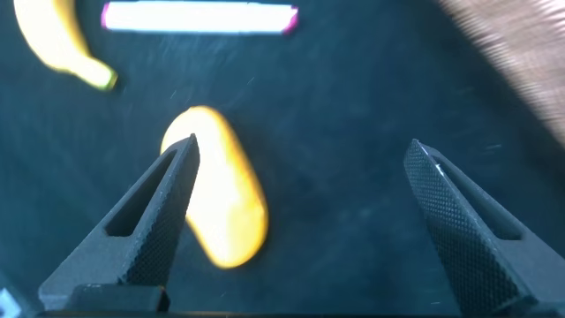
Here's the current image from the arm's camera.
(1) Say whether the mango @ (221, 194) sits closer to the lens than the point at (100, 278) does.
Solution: Nope
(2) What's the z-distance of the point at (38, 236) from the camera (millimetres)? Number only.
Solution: 273
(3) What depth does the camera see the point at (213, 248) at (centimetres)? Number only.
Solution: 21
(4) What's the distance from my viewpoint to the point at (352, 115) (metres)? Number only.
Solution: 0.22
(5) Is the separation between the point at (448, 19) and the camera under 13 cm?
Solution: Nope
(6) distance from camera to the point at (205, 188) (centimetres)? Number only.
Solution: 20
